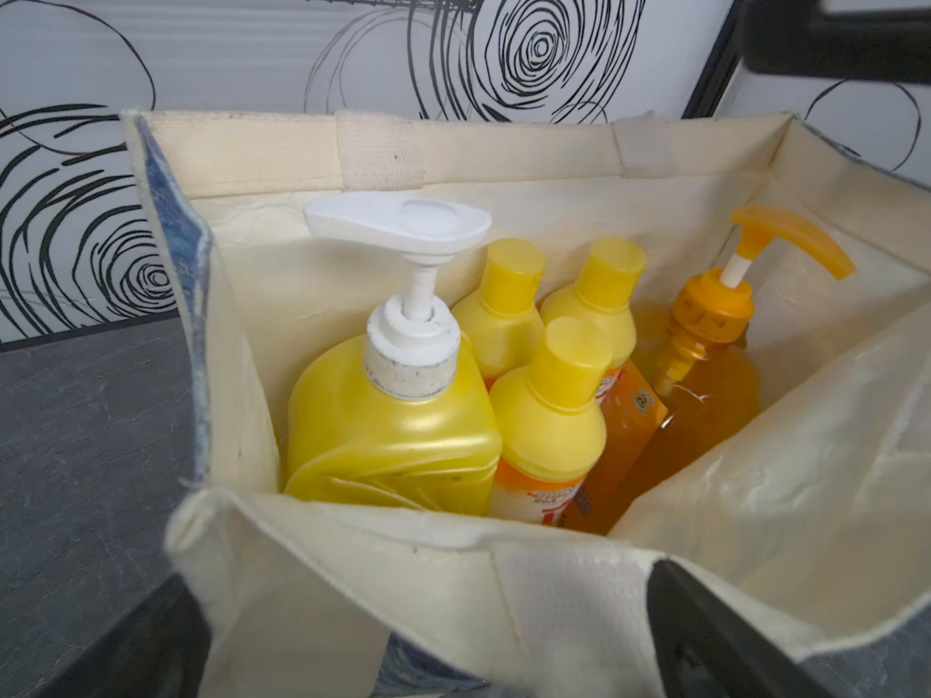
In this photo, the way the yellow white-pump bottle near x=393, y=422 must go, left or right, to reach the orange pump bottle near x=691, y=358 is right.
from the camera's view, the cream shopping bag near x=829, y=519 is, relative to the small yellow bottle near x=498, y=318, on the right.
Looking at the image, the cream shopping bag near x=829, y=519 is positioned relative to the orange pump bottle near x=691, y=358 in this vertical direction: down.
